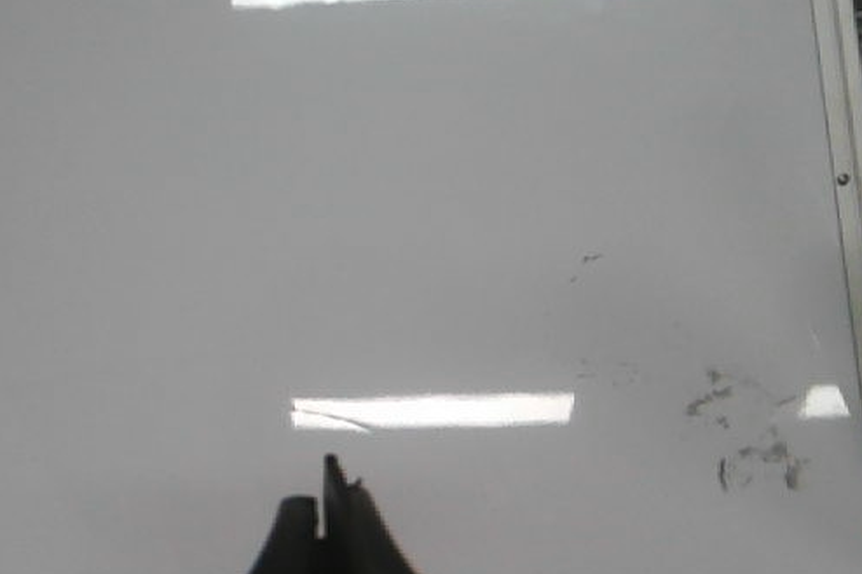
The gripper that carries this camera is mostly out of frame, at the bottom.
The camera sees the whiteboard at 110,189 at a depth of 424 millimetres.
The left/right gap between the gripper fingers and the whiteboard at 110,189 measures 103 millimetres to the left.
